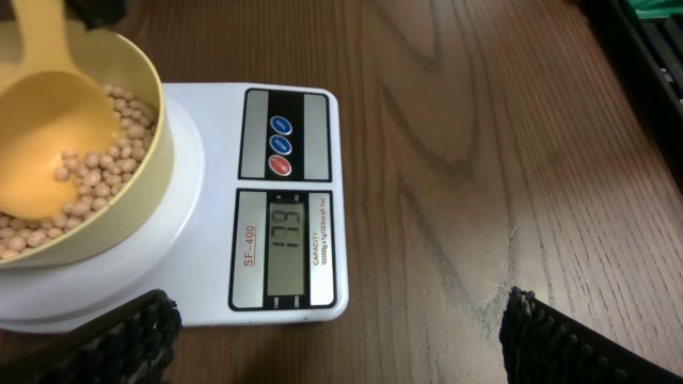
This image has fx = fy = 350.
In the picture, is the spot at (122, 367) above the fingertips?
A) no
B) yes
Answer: A
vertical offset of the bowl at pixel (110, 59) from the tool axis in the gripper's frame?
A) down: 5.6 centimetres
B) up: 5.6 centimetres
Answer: B
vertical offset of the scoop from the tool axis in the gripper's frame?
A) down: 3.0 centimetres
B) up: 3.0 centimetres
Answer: B
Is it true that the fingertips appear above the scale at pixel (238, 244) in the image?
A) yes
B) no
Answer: B
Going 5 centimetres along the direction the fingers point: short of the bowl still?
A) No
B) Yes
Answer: B
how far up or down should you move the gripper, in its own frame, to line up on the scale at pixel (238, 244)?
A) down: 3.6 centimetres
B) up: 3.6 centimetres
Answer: A
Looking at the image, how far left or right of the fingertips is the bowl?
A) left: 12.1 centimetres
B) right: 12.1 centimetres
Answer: A
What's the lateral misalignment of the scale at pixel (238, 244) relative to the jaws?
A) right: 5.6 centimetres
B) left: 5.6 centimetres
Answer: B
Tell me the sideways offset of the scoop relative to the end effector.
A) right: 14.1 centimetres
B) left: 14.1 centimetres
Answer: B
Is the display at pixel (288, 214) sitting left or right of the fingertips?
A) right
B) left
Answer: B
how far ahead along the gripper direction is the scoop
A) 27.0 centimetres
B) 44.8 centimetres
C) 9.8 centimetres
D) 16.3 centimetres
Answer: C
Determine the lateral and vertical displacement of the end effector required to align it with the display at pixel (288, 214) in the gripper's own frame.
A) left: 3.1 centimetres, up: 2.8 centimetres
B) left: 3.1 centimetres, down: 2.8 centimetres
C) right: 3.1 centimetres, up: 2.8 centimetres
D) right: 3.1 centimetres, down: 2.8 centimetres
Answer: B
